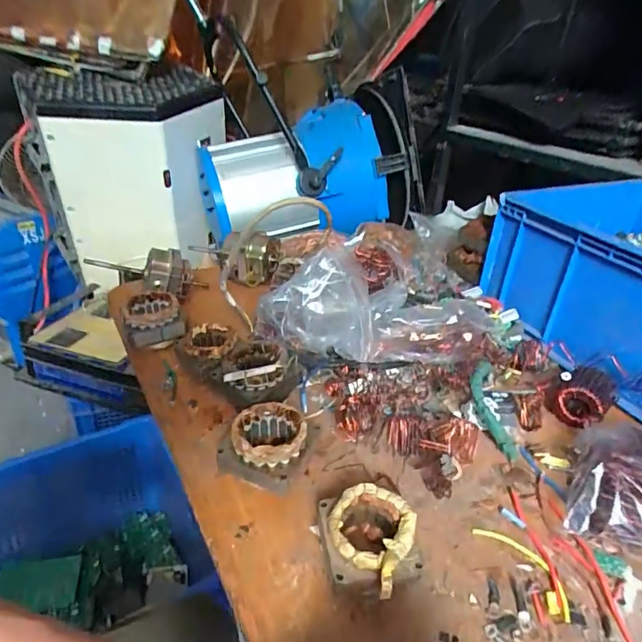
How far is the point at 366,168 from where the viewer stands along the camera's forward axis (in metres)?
1.102

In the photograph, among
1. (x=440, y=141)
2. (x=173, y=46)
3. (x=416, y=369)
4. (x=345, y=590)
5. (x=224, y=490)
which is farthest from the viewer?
(x=173, y=46)

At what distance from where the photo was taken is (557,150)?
105.0cm

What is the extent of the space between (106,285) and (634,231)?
51.89 inches

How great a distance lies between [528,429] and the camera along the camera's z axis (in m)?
0.547

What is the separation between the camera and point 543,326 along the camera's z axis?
0.679 metres

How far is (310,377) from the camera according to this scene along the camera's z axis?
1.969ft

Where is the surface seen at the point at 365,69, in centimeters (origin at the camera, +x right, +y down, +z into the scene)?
(13.4, -75.6, 143.7)

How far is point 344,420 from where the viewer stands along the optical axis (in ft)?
1.679

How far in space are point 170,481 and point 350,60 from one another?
4.135 feet

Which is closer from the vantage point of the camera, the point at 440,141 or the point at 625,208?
the point at 625,208

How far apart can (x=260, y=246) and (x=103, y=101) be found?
670 millimetres

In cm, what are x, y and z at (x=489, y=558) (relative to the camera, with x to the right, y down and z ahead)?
(14.6, 20.6, 41.5)

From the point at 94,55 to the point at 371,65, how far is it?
0.775 metres

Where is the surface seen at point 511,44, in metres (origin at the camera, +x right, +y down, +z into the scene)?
(0.473, -0.686, 1.188)

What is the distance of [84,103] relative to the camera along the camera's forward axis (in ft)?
3.697

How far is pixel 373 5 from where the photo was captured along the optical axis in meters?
1.251

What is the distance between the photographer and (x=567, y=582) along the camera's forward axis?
39.9 centimetres

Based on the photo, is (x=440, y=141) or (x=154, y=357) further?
(x=440, y=141)

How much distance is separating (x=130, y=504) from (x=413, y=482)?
2.642 feet

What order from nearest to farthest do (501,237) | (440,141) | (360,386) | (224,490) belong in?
(224,490)
(360,386)
(501,237)
(440,141)

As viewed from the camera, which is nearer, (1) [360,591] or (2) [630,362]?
(1) [360,591]

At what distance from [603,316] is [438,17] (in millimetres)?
1140
